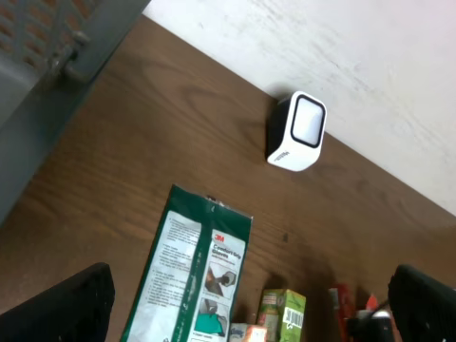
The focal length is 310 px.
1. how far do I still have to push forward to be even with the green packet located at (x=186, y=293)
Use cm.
About 21.1 centimeters along the axis.
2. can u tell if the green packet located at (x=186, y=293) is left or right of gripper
Confirmed: left.
